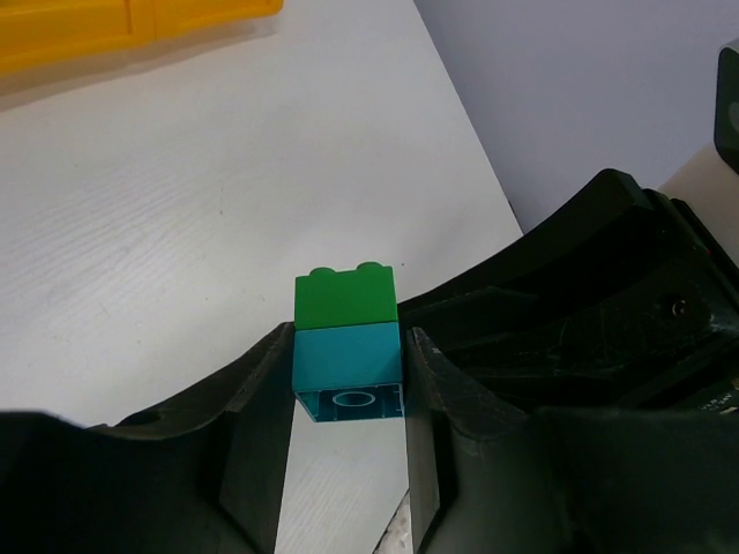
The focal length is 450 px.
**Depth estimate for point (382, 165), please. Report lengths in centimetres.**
45.0

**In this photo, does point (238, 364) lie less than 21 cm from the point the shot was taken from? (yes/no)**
Yes

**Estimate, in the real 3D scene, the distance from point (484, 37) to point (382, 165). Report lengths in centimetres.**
26.3

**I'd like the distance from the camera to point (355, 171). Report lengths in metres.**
0.420

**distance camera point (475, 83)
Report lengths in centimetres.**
60.4

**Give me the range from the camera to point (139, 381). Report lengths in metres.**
0.263

